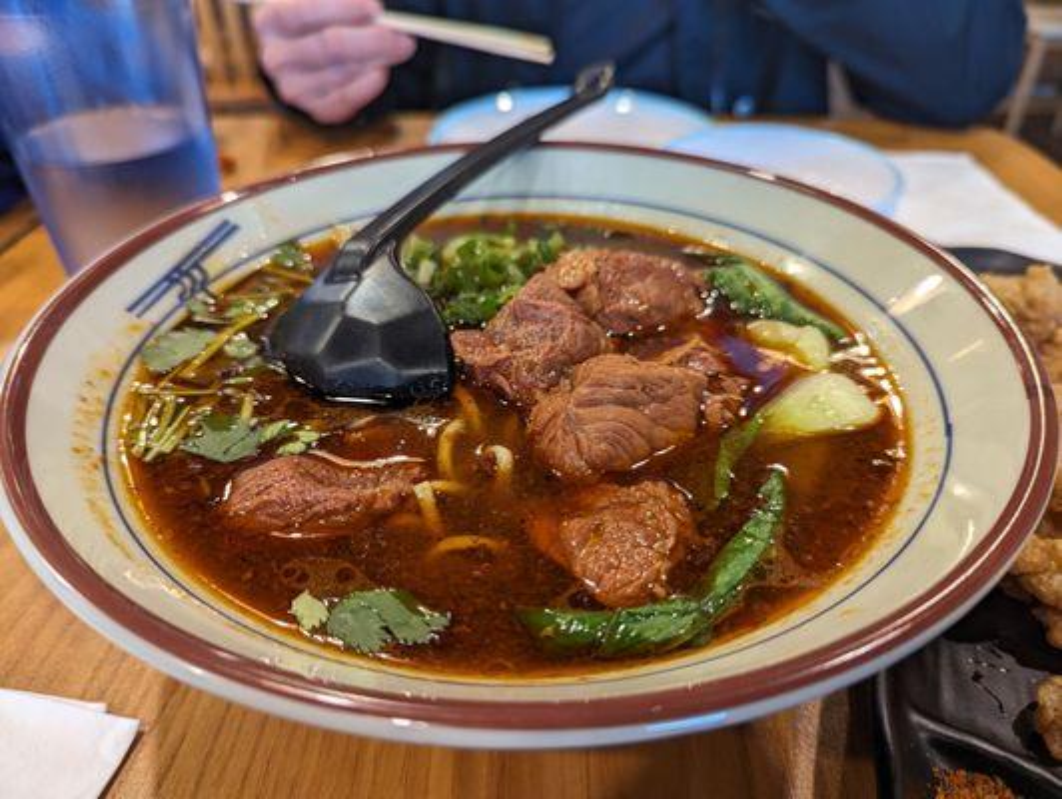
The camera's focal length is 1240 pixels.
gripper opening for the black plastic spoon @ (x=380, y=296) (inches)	1.9
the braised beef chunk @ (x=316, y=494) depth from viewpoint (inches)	13.0
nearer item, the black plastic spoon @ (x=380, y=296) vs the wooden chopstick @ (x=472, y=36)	black plastic spoon
